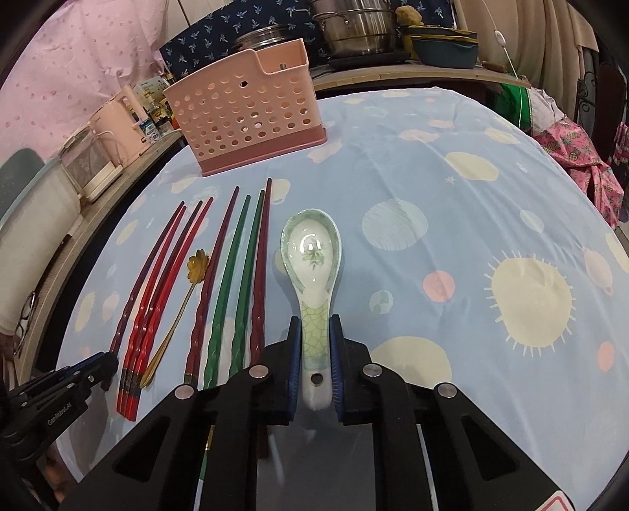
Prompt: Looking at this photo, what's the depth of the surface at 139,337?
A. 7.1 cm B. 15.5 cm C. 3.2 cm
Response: B

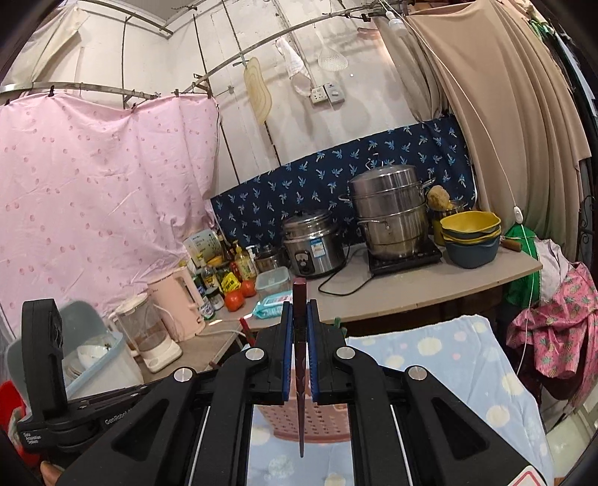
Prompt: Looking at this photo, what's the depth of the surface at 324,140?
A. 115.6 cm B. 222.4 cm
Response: A

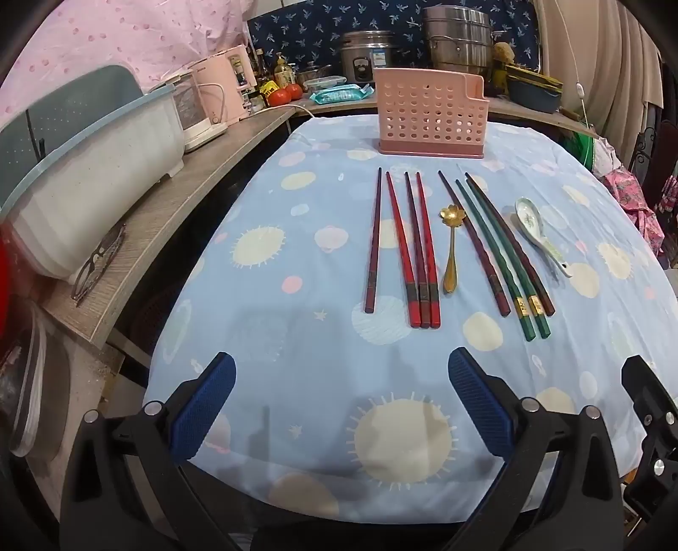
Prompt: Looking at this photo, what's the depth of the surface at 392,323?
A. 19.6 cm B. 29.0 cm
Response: A

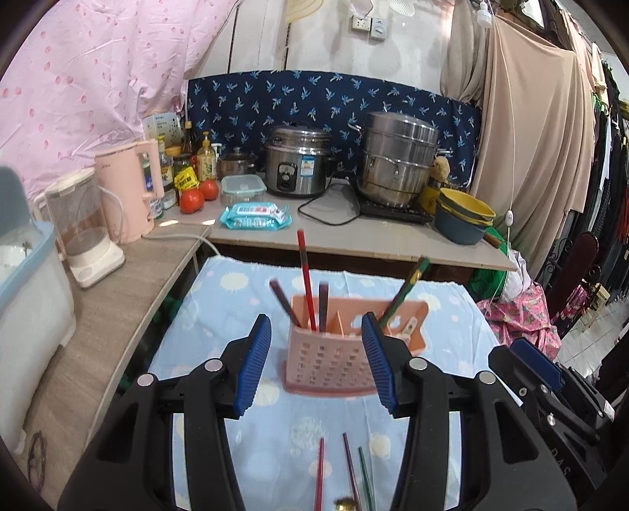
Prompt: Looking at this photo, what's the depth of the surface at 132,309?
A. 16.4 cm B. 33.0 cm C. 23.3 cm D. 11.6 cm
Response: B

